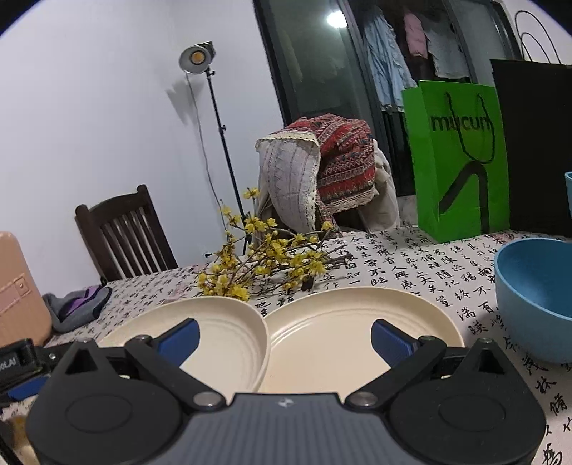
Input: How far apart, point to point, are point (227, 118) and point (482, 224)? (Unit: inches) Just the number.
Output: 67.4
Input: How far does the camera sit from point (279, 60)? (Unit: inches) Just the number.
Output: 61.6
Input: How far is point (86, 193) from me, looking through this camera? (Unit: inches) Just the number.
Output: 28.1
